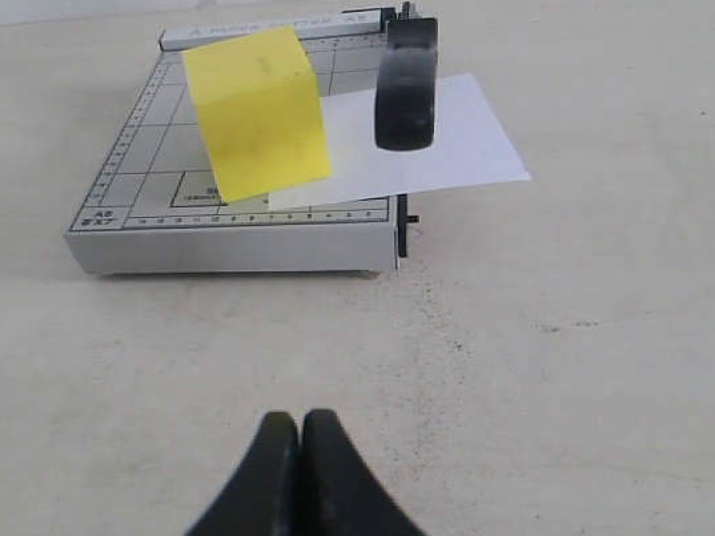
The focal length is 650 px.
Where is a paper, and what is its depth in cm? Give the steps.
Position in the image: (253, 83)
Endpoints: (239, 37), (281, 188)
Apparent size = √((281 - 239)² + (188 - 37)²) = 157 px
Real size ≈ 8.1 cm
Depth = focal length · real size / apparent size = 650 · 8.1 / 157 = 33.5 cm
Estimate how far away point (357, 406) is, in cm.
29.5
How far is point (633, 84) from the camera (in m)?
0.440
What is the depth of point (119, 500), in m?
0.280
